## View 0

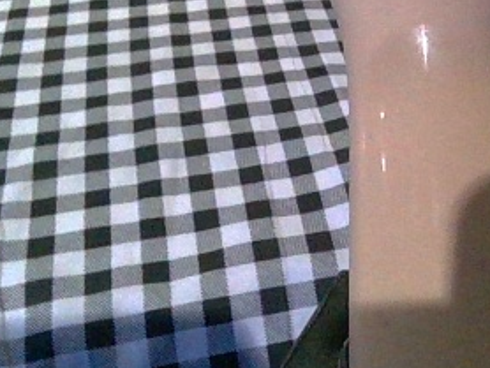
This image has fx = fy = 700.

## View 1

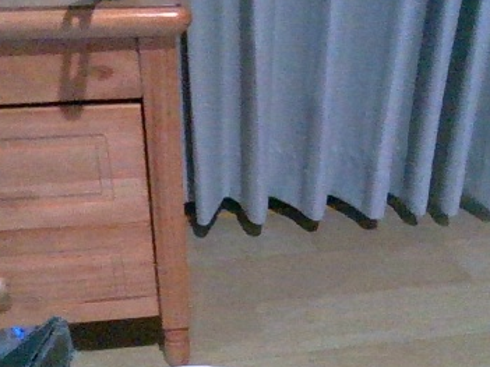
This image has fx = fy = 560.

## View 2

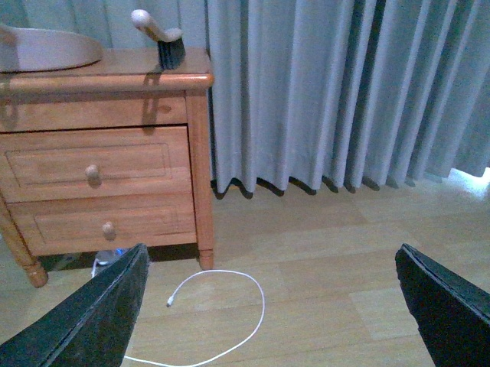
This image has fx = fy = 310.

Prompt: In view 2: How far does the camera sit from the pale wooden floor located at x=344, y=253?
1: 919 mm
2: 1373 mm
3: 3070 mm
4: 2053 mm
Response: 1

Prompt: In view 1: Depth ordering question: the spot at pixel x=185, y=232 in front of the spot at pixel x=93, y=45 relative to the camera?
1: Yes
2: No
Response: 2

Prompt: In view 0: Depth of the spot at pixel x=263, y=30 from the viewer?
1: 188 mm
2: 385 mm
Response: 2

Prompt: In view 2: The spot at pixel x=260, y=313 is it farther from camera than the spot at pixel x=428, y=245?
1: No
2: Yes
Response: 1

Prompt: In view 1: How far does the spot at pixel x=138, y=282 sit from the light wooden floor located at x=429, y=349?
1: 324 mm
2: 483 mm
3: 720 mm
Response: 2

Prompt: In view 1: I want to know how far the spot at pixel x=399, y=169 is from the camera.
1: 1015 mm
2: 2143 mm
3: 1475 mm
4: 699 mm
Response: 1

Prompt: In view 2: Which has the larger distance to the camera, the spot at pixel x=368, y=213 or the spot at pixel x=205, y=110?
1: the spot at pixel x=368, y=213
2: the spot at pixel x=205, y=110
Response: 1

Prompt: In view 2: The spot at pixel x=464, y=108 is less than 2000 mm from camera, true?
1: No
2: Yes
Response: 2

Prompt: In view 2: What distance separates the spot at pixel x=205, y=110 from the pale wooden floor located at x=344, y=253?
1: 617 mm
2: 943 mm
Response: 1

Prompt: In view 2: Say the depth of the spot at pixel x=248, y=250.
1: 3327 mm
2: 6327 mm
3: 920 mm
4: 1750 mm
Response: 3

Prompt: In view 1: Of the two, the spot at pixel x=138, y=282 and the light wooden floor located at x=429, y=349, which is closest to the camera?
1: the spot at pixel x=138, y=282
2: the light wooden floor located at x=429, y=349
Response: 1

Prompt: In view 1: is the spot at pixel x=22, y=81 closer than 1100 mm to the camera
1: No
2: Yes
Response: 2

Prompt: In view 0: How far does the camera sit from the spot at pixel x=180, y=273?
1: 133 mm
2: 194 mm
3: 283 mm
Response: 3

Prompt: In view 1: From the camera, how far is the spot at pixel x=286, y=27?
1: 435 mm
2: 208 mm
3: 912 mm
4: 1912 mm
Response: 3

